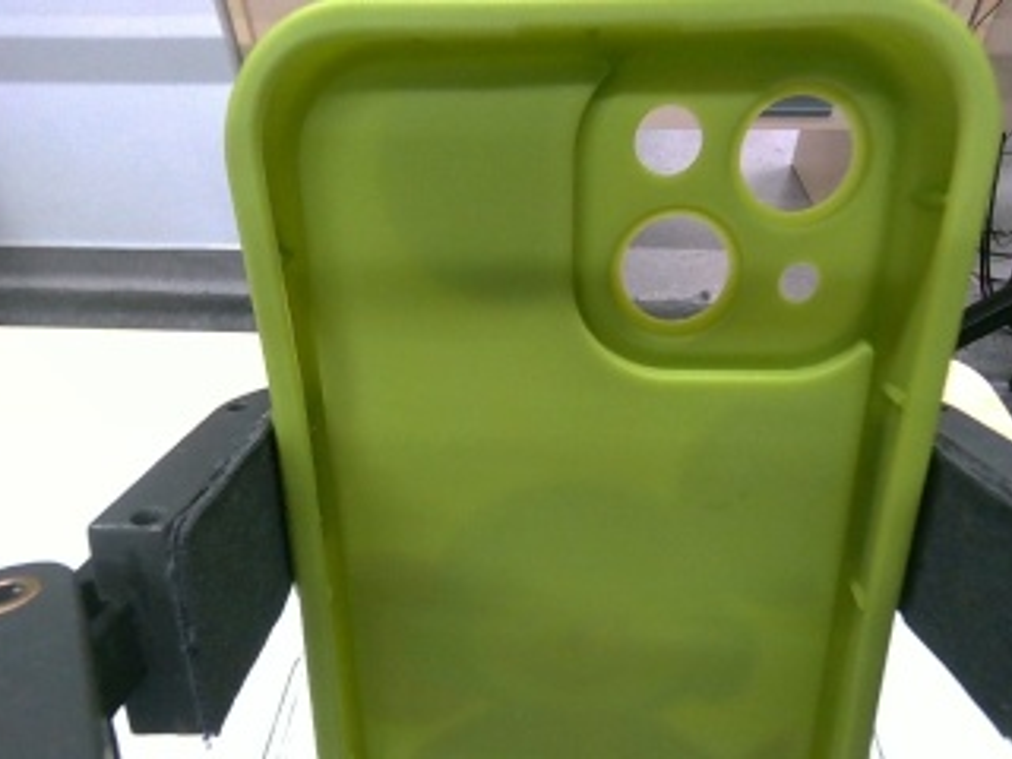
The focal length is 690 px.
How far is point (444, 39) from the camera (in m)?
0.068
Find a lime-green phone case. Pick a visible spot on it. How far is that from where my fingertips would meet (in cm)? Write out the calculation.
Where the fingertips would meet: at (571, 431), depth ~ 11.2 cm
Lime-green phone case: at (592, 415), depth ~ 8.1 cm
Ahead = object depth - fingertip depth = 8.1 - 11.2 = -3.1 cm
Right of the fingertips ~ 0.0 cm
Down from the fingertips ~ -0.4 cm
Straight-line distance = sqrt(ahead**2 + right**2 + down**2) = sqrt((-3.1)**2 + 0.0**2 + (-0.4)**2) = 3.1 cm
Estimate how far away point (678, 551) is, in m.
0.086
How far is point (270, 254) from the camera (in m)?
0.071
